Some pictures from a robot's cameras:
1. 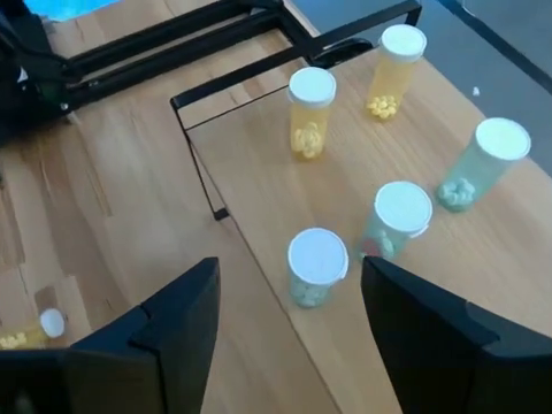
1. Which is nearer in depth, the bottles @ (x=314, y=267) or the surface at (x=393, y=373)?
The closer one is the surface at (x=393, y=373).
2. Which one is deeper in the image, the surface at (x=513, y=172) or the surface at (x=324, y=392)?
The surface at (x=324, y=392) is further.
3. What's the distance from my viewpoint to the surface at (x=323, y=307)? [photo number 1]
Its depth is about 21.4 centimeters.
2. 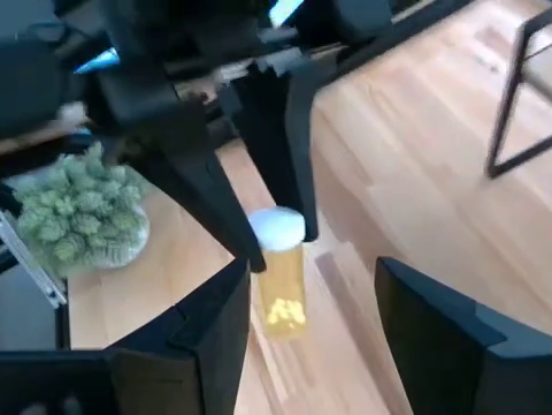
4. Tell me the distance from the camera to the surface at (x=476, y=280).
It's 33.5 centimeters away.
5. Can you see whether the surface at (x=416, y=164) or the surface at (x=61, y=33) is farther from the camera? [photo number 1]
The surface at (x=61, y=33) is farther.
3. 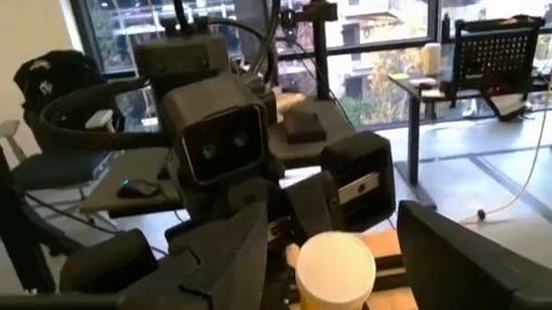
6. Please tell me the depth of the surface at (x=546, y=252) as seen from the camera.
Its depth is about 191.5 centimeters.
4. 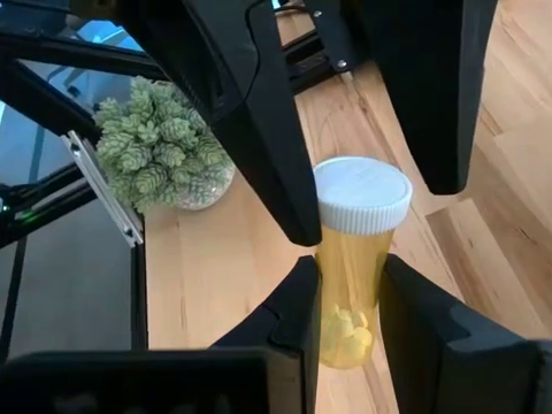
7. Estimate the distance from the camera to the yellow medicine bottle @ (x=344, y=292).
Depth: 10.1 centimeters.
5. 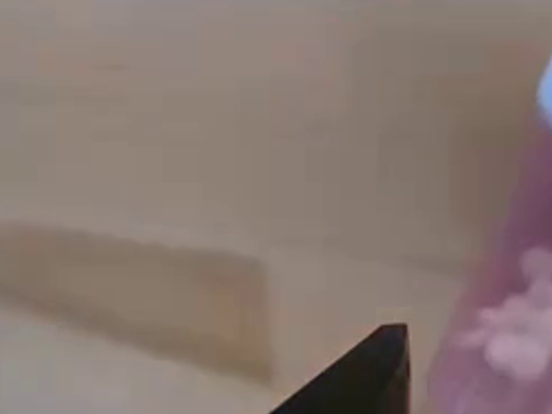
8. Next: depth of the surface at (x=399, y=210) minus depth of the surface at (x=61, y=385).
That's about -5.9 centimeters.
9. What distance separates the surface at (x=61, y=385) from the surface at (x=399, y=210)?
Looks like 9.9 centimeters.
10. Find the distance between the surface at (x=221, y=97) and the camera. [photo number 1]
Estimated at 47.7 centimeters.
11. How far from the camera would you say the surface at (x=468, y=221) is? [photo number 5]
Roughly 11.6 centimeters from the viewpoint.
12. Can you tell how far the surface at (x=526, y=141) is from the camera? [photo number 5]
Approximately 10.5 centimeters.
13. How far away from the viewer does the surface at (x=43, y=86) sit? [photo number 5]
I'd say 14.0 centimeters.
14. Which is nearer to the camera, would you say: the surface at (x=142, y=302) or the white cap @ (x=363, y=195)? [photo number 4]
The white cap @ (x=363, y=195).
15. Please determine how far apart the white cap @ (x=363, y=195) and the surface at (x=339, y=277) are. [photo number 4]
Looks like 2.4 centimeters.
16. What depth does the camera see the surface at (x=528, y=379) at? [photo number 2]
Looks like 4.9 centimeters.
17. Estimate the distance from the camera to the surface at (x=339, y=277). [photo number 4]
Roughly 9.8 centimeters from the viewpoint.
